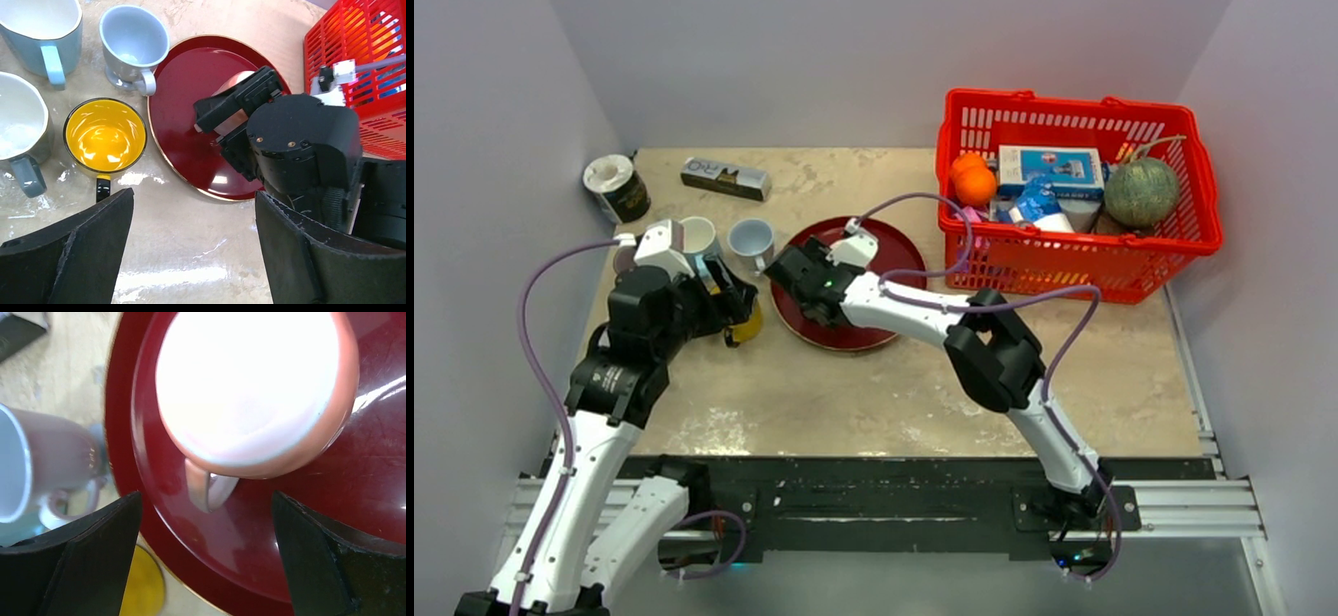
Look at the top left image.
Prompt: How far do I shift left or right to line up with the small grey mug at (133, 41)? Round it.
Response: 4in to the left

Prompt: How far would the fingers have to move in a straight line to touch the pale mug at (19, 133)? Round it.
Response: 11in

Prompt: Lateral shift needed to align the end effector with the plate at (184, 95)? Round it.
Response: 1in to the left

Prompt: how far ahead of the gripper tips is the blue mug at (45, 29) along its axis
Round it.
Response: 8in

